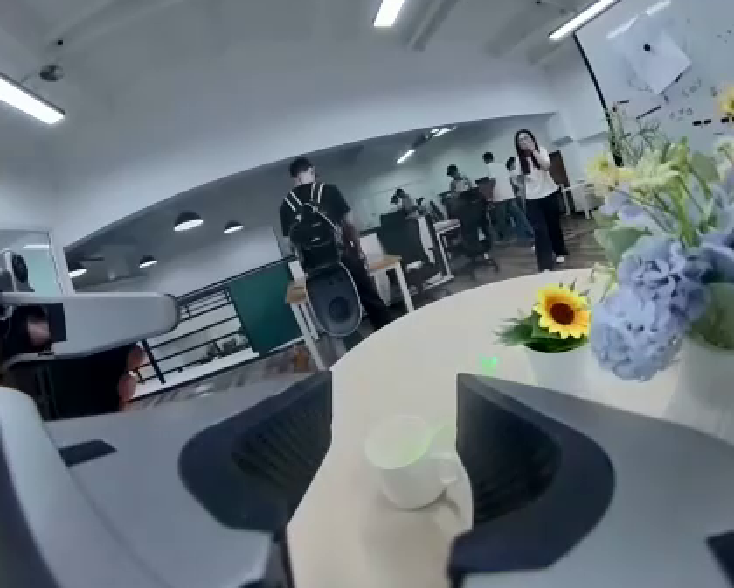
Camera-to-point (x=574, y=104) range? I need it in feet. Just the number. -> 9.3
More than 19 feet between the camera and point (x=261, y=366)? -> No
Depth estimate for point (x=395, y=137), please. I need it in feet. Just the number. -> 9.6
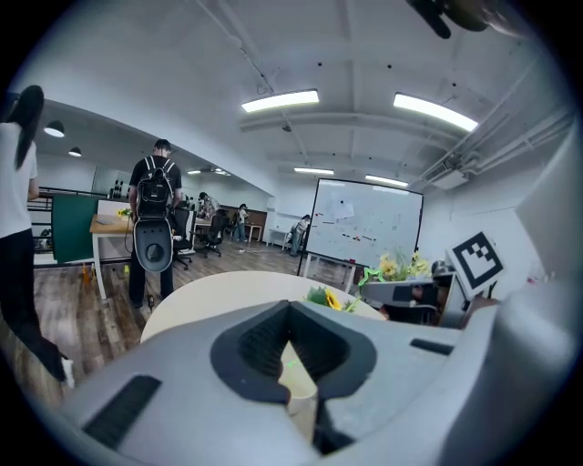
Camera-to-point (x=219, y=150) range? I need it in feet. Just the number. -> 8.5
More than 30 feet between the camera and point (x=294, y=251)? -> No
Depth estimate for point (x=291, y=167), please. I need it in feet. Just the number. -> 15.1
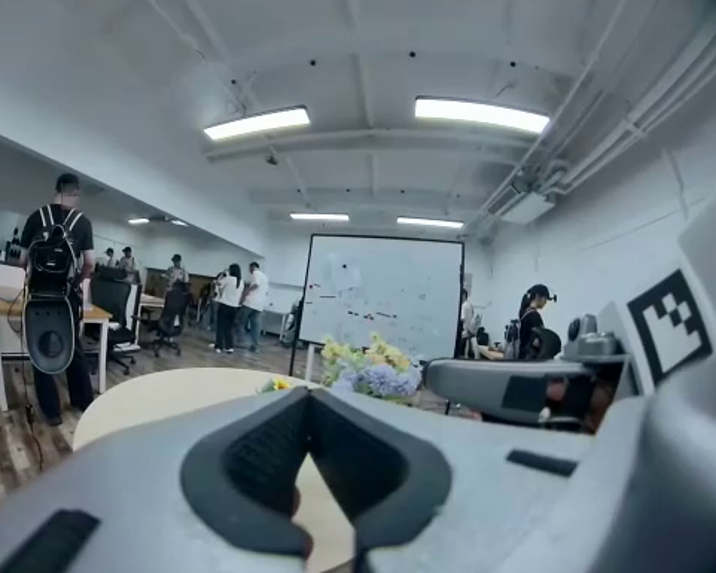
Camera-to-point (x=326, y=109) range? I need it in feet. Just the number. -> 7.6
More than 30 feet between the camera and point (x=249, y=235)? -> No
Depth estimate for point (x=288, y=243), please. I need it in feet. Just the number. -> 16.1
